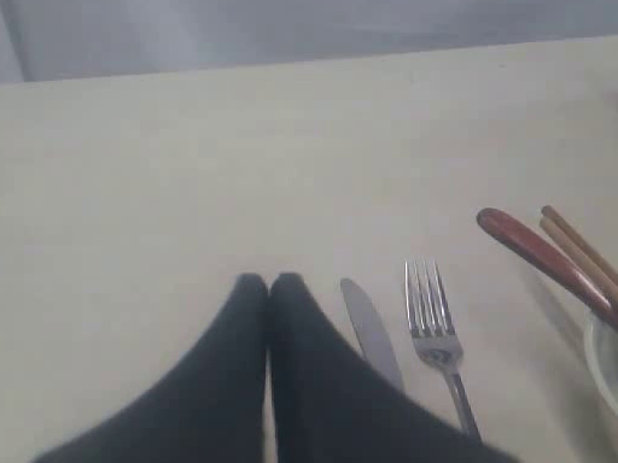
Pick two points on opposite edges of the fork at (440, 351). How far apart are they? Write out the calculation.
True size ≈ 2.5 cm
Endpoints: (419, 358), (460, 345)
Size in the image = √((460 − 419)² + (358 − 345)²) = 43 px
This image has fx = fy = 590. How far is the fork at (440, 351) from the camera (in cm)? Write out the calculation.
Depth = focal length × true size ÷ size in the image = 590 × 2.5 ÷ 43 = 34.3 cm
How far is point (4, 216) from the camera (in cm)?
46.7
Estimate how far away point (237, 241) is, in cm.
42.9
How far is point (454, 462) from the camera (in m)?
0.053
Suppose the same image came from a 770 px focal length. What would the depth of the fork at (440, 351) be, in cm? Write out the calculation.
Depth = focal length × true size ÷ size in the image = 770 × 2.5 ÷ 43 = 44.8 cm
